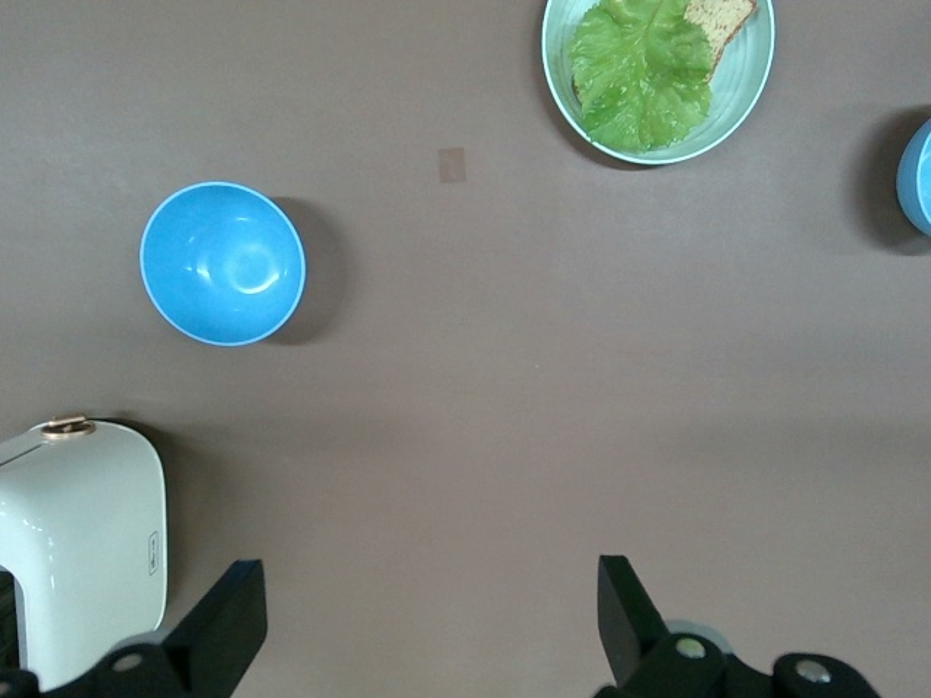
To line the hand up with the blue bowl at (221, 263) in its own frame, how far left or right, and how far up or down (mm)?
The gripper should go 213 mm to the left and 114 mm up.
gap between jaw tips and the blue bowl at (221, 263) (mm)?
The blue bowl at (221, 263) is 426 mm away.
